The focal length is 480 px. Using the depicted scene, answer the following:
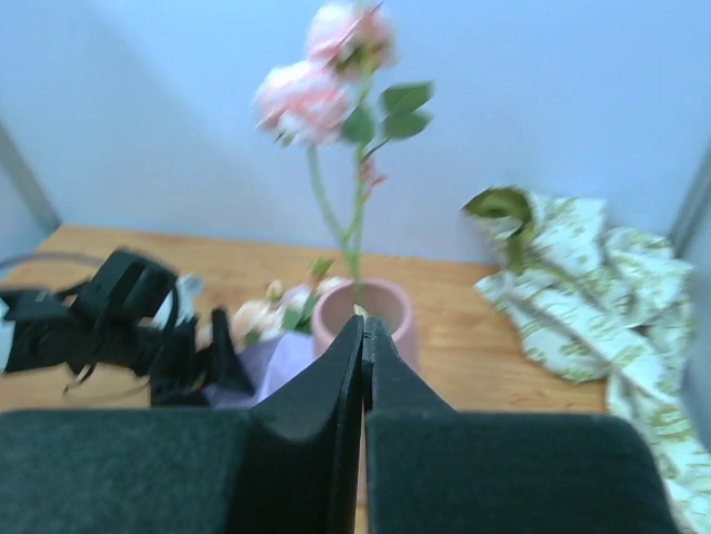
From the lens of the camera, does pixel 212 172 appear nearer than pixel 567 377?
No

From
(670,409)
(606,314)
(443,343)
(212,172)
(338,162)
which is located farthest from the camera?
(212,172)

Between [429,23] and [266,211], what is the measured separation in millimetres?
438

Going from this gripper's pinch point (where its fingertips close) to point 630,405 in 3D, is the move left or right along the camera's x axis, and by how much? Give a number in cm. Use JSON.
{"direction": "right", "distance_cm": 35.1}

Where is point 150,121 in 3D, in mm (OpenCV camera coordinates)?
(-345, -246, 827)

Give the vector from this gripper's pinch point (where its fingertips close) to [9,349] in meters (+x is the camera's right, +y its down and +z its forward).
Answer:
(-0.304, 0.053, 0.283)

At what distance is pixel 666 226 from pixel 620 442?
0.838 m

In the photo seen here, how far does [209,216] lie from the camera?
938 millimetres

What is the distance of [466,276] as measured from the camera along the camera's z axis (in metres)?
0.830

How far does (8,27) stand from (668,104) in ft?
3.232

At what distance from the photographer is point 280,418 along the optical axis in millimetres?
72

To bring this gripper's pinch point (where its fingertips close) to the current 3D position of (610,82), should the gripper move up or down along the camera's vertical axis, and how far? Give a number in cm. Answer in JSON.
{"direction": "up", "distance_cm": 26.3}

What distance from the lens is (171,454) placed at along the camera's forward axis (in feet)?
0.107

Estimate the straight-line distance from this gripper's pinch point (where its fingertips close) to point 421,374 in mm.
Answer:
565

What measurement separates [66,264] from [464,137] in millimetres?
768

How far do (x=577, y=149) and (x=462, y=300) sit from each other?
29.3 centimetres

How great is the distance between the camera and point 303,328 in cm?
65.3

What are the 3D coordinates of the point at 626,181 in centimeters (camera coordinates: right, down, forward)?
(40.8, -12.8, 69.0)

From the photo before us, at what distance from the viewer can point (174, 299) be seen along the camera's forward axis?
0.552 meters

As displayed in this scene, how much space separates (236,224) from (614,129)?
66.9 centimetres

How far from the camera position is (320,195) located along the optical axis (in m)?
0.839

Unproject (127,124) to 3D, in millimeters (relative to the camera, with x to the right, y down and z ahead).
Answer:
(-390, -245, 840)

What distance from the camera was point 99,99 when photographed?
82.3cm

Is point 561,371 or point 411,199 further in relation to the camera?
point 411,199

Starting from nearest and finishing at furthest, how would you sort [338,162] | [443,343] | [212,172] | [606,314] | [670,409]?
1. [670,409]
2. [606,314]
3. [443,343]
4. [338,162]
5. [212,172]

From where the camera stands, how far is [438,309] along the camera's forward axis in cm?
77.9

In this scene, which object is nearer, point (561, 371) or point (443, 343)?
point (561, 371)
